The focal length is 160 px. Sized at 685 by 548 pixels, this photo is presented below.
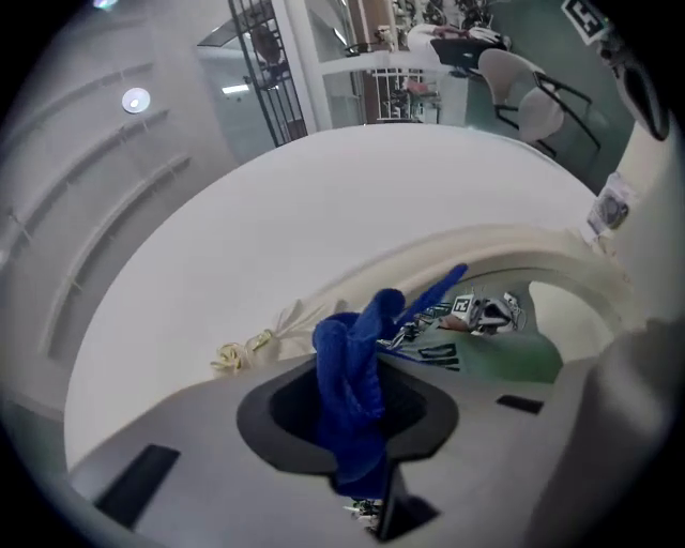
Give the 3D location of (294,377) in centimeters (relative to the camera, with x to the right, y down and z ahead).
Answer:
(-2.4, 5.2, 7.1)

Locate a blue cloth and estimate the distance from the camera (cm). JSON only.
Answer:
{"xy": [350, 375], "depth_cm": 8.0}

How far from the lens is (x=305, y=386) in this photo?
0.242 ft

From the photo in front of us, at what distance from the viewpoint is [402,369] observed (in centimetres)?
7.7

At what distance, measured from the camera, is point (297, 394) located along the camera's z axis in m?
0.07

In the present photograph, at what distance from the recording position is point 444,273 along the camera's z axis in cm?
12.6

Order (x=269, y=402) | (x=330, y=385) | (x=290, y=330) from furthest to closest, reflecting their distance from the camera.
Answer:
(x=290, y=330) > (x=330, y=385) > (x=269, y=402)

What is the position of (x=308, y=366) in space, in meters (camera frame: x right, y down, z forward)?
(-0.018, 0.050, 0.078)

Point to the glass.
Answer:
[503, 348]

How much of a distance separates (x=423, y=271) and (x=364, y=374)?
0.09m

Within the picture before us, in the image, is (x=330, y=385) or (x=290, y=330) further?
(x=290, y=330)

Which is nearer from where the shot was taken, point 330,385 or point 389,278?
point 330,385

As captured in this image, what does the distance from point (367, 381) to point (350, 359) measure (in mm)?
17

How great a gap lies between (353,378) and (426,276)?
9.6cm

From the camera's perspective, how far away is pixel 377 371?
0.08 meters

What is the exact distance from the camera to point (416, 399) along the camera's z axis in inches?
2.36

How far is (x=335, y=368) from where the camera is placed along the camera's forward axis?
0.257ft

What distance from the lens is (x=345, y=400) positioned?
0.07 m

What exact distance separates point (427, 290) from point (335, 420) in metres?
0.11
